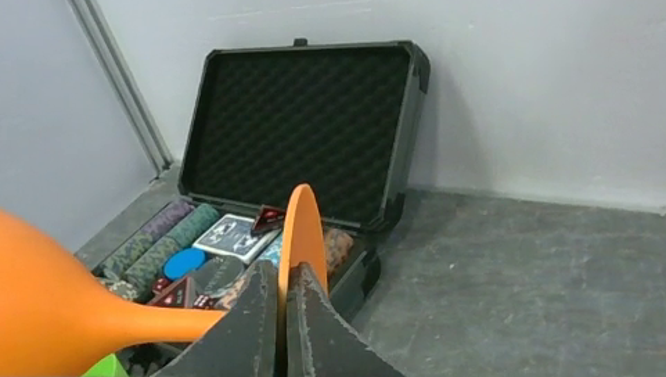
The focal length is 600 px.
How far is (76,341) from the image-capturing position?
0.152 meters

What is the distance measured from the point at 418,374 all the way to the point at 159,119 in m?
0.684

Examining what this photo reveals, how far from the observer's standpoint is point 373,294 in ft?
2.088

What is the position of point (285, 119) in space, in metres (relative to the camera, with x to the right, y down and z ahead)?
(-0.060, -0.085, 0.750)

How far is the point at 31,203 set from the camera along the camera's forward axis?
2.947ft

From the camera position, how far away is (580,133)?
652 millimetres

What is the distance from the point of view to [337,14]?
0.725 metres

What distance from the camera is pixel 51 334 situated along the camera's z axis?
149 mm

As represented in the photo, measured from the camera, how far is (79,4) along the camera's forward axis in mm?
915

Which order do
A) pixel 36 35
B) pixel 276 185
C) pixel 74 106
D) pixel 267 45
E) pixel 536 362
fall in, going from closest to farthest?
pixel 536 362
pixel 276 185
pixel 267 45
pixel 36 35
pixel 74 106

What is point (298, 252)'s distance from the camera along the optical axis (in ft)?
0.474

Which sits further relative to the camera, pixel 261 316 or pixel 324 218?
pixel 324 218

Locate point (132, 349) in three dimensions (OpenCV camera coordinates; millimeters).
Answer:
(-211, 169, 609)

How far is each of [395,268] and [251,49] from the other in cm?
34.5

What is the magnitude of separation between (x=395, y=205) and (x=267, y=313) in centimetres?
55.6

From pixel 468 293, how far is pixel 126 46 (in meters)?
0.679

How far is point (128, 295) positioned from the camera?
0.650 m

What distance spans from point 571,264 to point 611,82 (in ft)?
0.596

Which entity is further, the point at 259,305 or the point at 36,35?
the point at 36,35

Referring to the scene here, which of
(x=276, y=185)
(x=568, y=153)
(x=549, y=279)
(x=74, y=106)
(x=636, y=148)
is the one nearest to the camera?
(x=549, y=279)

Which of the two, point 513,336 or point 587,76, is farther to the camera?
point 587,76

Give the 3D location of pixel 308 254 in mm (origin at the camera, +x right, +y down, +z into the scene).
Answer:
(-7, 17, 154)

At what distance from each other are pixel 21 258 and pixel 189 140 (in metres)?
0.676
